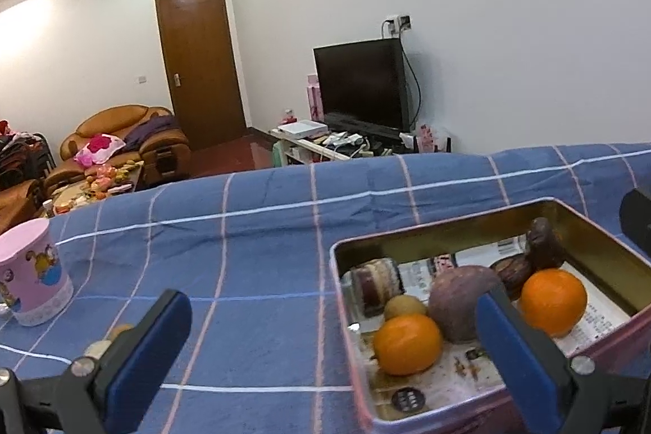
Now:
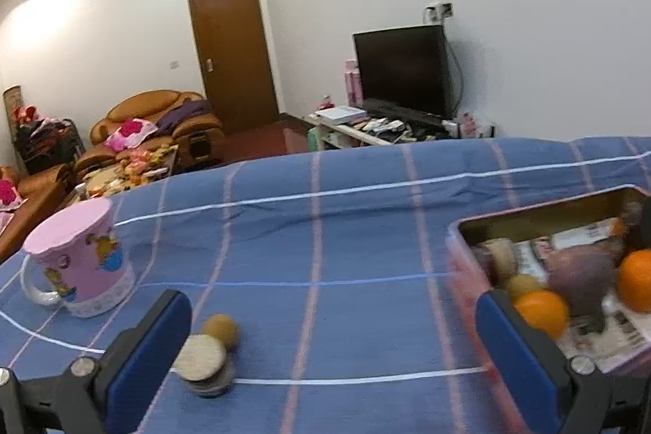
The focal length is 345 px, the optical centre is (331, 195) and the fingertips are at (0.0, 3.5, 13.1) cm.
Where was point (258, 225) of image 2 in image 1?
[173, 244]
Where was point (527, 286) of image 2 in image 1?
[404, 308]
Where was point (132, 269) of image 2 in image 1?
[71, 283]
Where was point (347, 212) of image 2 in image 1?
[251, 231]
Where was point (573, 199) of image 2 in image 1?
[480, 215]
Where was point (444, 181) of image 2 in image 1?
[345, 200]
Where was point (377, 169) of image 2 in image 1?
[282, 190]
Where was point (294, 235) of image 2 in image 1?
[204, 254]
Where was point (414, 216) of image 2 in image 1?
[314, 235]
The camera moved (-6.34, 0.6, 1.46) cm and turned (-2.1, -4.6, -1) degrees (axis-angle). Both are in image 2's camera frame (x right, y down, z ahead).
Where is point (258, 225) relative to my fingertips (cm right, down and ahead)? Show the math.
Match in image 1: (173, 244)
Lens distortion: too large to triangulate
Depth ≈ 31.8 cm
Right of the camera ≈ -6.9 cm
Down from the camera ≈ 2.8 cm
Offset = (right, down, depth) − fingertips = (-6.9, 2.8, 31.8) − (0.0, 3.5, 13.1) = (-6.9, -0.7, 18.7) cm
Between the fingers? no
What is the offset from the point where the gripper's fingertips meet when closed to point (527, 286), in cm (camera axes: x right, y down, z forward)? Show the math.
Match in image 1: (404, 308)
Lens distortion: too large to triangulate
Depth ≈ 18.6 cm
Right of the camera ≈ 12.4 cm
Down from the camera ≈ 5.7 cm
Offset = (right, down, depth) − fingertips = (12.4, 5.7, 18.6) − (0.0, 3.5, 13.1) = (12.4, 2.2, 5.5) cm
Between the fingers? no
